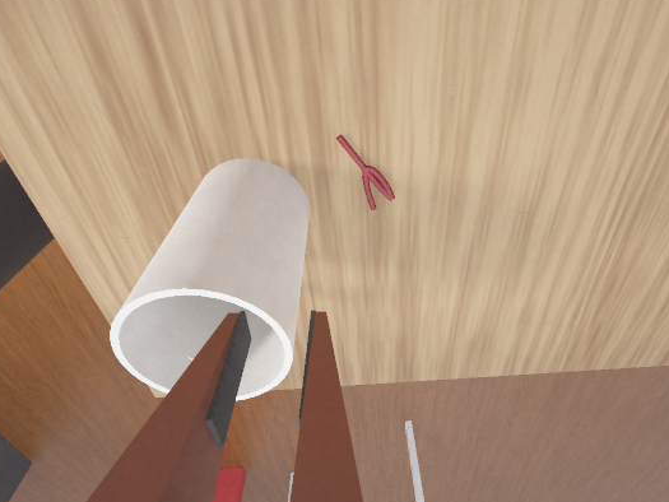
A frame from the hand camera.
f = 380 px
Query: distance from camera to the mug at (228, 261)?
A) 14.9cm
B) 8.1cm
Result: A) 14.9cm
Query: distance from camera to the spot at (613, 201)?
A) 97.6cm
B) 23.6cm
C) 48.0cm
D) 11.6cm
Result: B) 23.6cm
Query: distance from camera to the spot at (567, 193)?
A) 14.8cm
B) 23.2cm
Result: B) 23.2cm
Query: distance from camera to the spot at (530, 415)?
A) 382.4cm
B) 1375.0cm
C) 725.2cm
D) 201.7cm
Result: D) 201.7cm
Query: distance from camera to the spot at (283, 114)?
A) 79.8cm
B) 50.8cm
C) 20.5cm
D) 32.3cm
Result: C) 20.5cm
